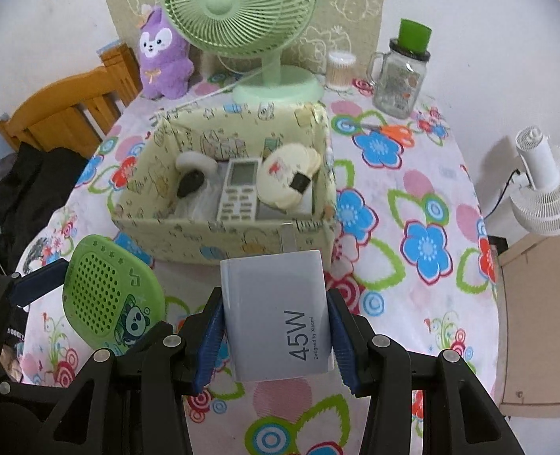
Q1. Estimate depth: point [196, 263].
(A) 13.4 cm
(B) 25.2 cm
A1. B

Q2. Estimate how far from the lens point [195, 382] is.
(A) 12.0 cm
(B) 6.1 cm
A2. B

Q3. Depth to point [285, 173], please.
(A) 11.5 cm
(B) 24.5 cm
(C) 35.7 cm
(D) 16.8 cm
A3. B

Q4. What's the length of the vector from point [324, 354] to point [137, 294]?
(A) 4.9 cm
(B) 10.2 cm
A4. B

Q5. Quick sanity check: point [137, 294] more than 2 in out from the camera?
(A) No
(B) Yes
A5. B

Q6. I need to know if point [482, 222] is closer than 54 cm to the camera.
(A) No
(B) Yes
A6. B

